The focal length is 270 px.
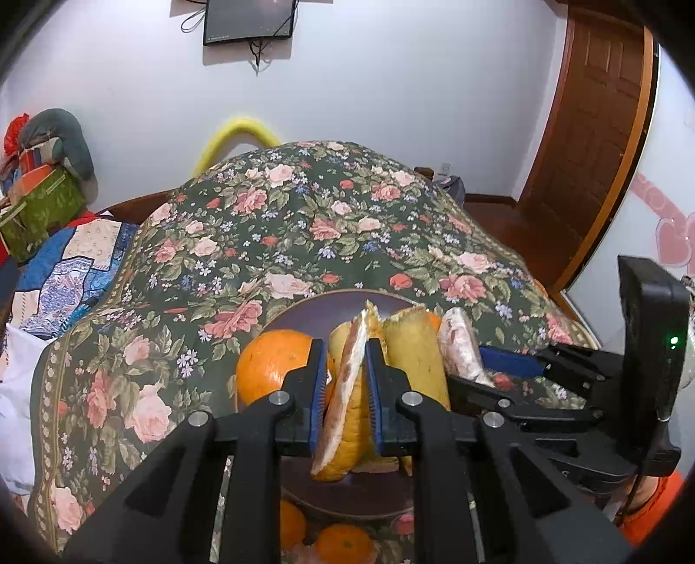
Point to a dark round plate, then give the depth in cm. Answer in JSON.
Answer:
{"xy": [304, 310], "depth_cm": 22.9}

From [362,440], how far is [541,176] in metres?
2.296

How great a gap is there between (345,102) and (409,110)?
0.378 meters

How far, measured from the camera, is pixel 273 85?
3.207 feet

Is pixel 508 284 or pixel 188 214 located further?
pixel 188 214

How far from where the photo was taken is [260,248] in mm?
364

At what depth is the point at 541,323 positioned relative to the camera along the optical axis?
0.890 feet

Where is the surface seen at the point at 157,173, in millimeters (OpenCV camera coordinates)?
(-994, -556, 1053)

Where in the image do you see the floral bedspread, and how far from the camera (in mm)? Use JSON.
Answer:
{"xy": [326, 217], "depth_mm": 426}

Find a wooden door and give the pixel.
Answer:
(587,130)

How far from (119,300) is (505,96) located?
2168mm

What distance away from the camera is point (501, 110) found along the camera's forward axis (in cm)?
135.5

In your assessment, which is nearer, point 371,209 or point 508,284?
point 508,284

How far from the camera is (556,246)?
1.576m

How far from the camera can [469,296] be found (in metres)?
0.280

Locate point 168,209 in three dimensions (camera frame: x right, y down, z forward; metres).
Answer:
(-0.362, -0.141, 0.436)

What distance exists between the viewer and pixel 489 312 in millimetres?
265

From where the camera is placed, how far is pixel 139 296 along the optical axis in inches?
11.59

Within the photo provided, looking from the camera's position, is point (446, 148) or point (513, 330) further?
point (446, 148)

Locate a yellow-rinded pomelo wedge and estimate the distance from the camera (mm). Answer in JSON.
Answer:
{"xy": [348, 417], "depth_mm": 121}

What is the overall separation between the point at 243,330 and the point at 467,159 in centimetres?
189.2
